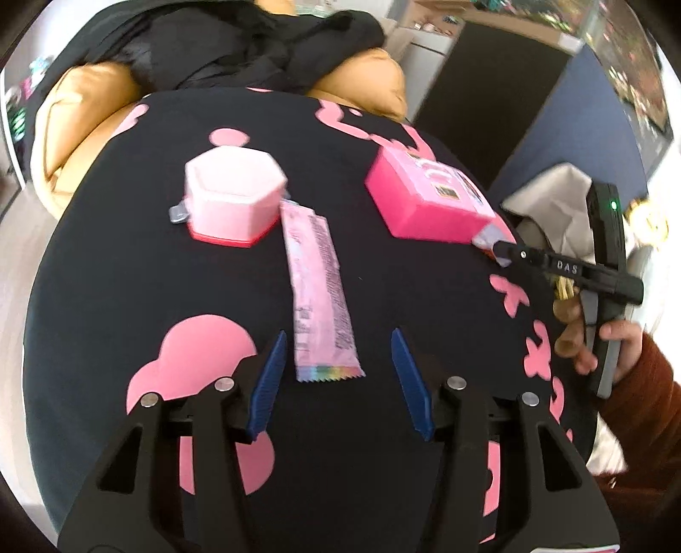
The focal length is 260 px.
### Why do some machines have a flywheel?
A flywheel stores rotational energy and helps keep the machine's speed steady.

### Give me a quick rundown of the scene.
A gripper with two open jaws hovers over a dark surface with pink blob shapes on it, where a few pink items are lying. A hand on the right holds a second black gripper-like device near one of the items. Behind it is a yellowish padded seat with dark fabric draped over it.

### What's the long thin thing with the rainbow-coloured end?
It's a pink wrapper, like one for a snack bar.

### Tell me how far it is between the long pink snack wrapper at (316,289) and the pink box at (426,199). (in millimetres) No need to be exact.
around 103 mm

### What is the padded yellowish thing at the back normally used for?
It looks like a chair, which is used for sitting on.

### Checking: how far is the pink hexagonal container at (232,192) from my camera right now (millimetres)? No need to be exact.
around 130 mm

